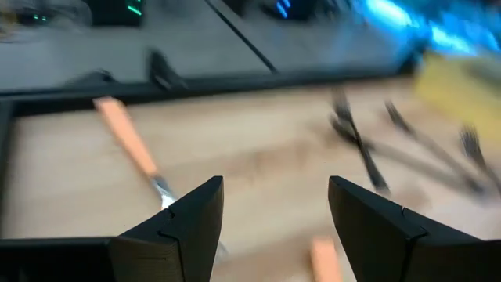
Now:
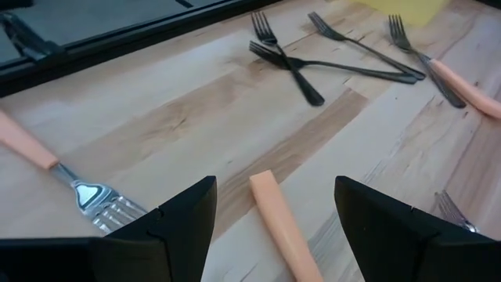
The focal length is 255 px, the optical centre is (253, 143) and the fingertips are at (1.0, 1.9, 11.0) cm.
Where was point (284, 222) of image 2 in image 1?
out of view
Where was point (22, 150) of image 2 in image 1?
[134, 153]
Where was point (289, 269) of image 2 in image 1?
out of view
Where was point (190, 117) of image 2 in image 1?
[267, 169]
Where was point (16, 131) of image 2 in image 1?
[134, 136]
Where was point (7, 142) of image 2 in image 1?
[125, 142]
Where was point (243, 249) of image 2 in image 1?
out of view
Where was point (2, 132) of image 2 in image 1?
[126, 134]
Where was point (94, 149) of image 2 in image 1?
[186, 170]
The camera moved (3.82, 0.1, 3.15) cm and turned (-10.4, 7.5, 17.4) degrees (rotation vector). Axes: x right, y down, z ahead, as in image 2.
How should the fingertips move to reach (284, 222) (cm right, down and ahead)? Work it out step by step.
Match in image 1: out of view, so can't triangulate
Depth by eye ≈ 17.3 cm
Right of the camera = (x − centre x) × depth ÷ focal length = (284 − 253) × 17.3 ÷ 255 = 2.1 cm
Down from the camera = (y − centre y) × depth ÷ focal length = (222 − 143) × 17.3 ÷ 255 = 5.4 cm
From the fingertips = (right, down, depth) − fingertips = (2.1, 5.4, 17.3) − (1.0, 1.9, 11.0) = (1.1, 3.5, 6.3) cm
Would closing now pinch that exact spot? no
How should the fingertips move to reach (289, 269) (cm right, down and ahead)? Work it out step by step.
Match in image 1: out of view, so can't triangulate
Depth by eye ≈ 16.3 cm
Right of the camera = (x − centre x) × depth ÷ focal length = (289 − 253) × 16.3 ÷ 255 = 2.3 cm
Down from the camera = (y − centre y) × depth ÷ focal length = (269 − 143) × 16.3 ÷ 255 = 8.1 cm
From the fingertips = (right, down, depth) − fingertips = (2.3, 8.1, 16.3) − (1.0, 1.9, 11.0) = (1.3, 6.2, 5.3) cm
Would closing now pinch that exact spot? no
